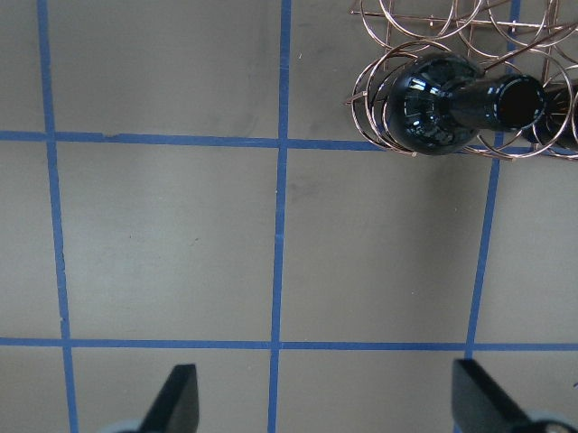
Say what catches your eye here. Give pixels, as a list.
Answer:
- basket [397,23]

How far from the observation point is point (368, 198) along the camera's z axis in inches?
18.29

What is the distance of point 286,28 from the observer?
16.67 inches

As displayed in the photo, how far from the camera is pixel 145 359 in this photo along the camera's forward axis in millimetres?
496

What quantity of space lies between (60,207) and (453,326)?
0.47 metres

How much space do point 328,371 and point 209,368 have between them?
0.14 metres

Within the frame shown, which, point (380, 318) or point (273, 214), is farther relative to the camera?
point (380, 318)

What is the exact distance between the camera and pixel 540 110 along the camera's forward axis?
19.9cm

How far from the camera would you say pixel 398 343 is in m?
0.51

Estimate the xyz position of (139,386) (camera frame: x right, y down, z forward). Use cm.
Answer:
(-18.7, 20.9, 50.3)

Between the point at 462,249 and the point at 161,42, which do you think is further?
the point at 462,249

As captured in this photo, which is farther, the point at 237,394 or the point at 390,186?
the point at 237,394

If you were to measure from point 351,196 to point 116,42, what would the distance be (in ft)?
0.95

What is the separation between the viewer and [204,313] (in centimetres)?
48.6

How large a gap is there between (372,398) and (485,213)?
0.866 feet

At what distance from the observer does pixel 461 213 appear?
18.60 inches

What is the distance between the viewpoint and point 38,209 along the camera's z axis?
453mm

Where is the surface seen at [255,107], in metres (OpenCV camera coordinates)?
(-0.041, -0.112, 0.439)
